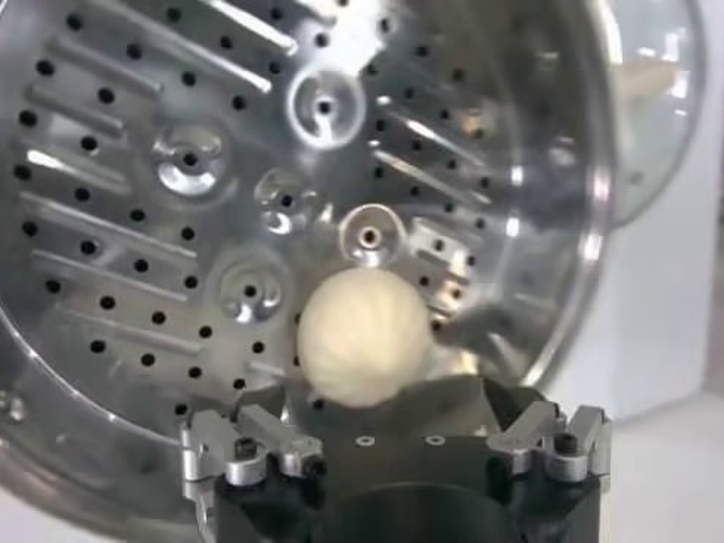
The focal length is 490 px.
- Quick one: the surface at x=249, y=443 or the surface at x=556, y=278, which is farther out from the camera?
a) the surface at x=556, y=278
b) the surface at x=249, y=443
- a) the surface at x=556, y=278
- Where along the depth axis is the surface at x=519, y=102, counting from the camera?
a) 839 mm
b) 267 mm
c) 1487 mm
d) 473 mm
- b) 267 mm
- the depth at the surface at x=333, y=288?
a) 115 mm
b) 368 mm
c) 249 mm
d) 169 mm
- c) 249 mm
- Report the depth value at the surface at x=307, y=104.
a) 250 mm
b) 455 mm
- a) 250 mm
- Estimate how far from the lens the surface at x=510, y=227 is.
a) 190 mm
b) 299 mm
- b) 299 mm
